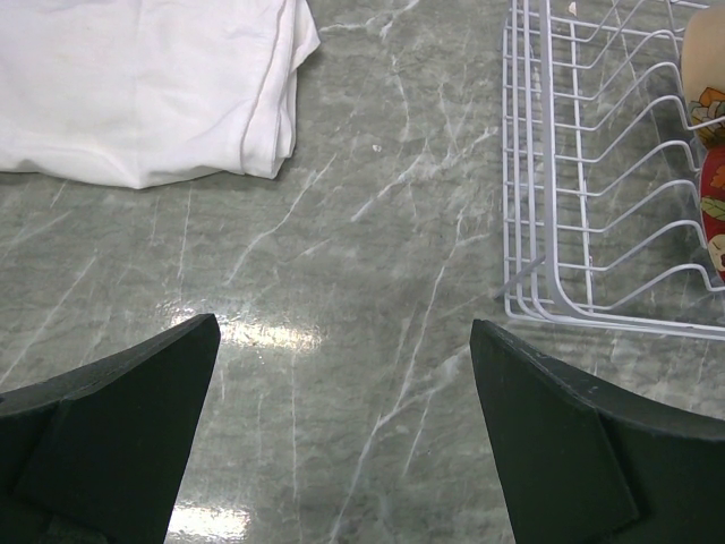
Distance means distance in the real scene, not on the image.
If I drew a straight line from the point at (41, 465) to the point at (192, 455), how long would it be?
approx. 24.1 cm
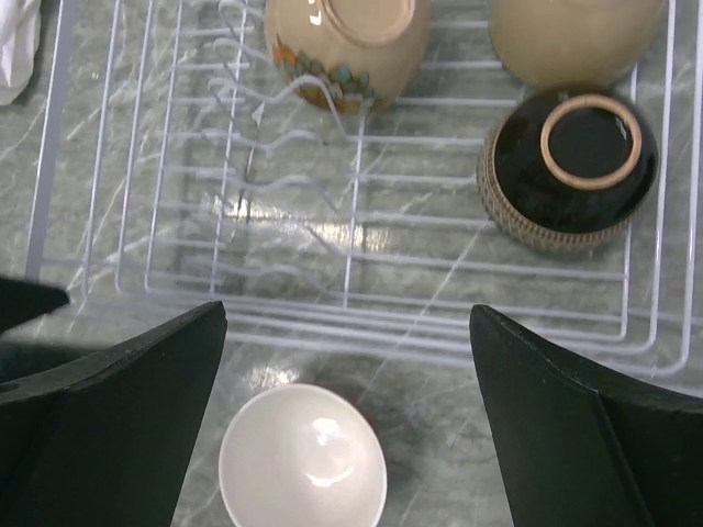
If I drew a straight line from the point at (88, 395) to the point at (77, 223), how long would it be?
approx. 39.5 cm
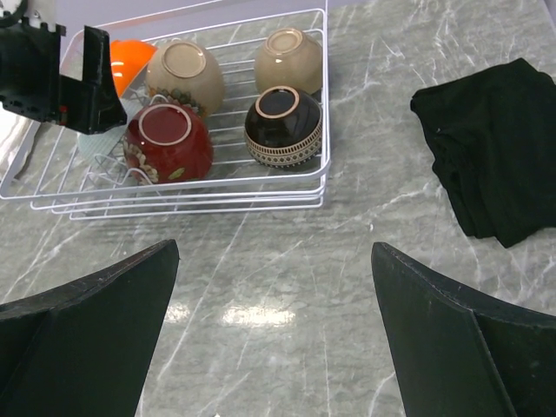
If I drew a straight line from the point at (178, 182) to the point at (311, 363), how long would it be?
approx. 26.0 cm
